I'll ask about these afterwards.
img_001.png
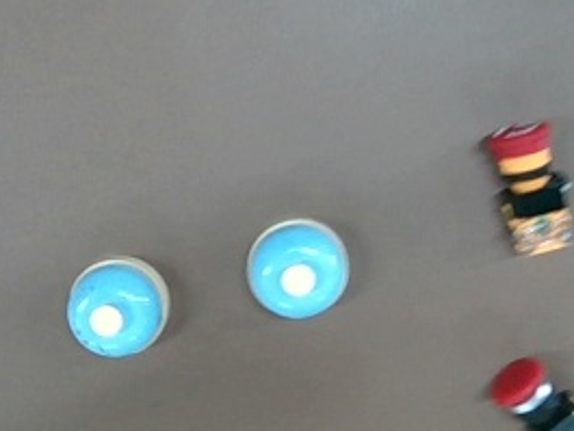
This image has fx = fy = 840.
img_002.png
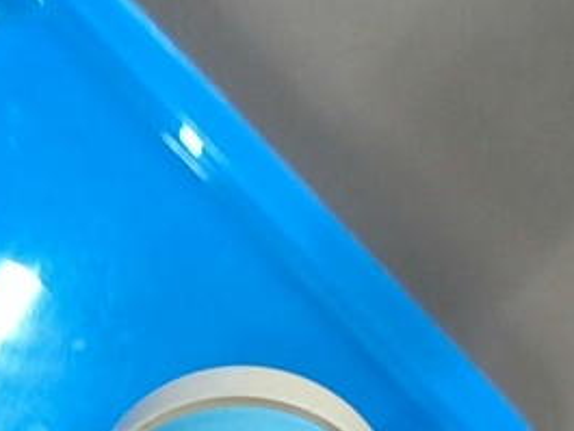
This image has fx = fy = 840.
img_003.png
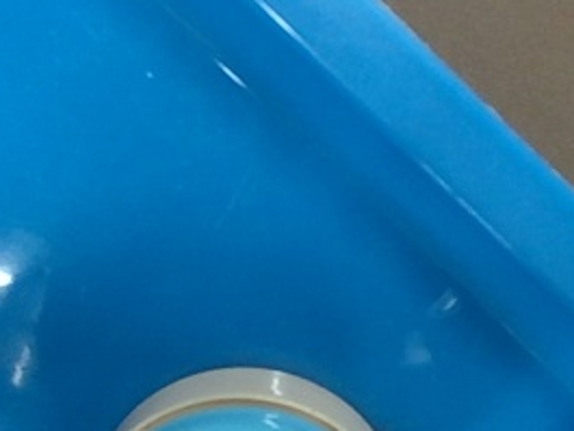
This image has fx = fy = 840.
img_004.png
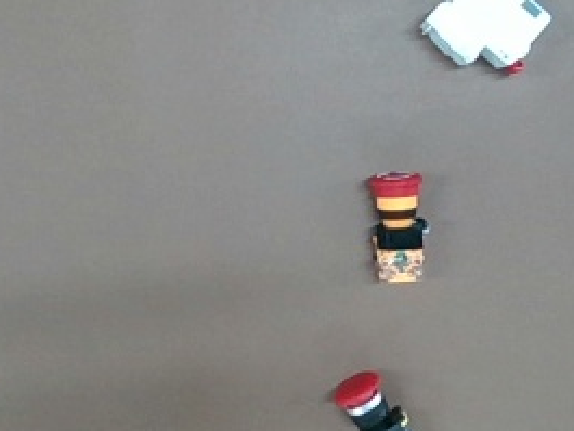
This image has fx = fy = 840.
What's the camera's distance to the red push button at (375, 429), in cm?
From the lens, the red push button at (375, 429) is about 61.7 cm away.
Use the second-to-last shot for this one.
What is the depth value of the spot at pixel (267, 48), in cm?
Seen from the camera, the spot at pixel (267, 48) lies at a depth of 14.0 cm.
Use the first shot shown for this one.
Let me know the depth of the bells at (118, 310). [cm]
Along the camera's viewing axis, the bells at (118, 310) is 51.1 cm out.
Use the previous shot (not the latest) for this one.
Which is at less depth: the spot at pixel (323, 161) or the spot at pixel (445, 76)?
Of the two, the spot at pixel (323, 161) and the spot at pixel (445, 76), the one nearest the camera is the spot at pixel (445, 76).
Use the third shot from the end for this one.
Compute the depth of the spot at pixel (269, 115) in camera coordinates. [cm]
The depth of the spot at pixel (269, 115) is 28.0 cm.
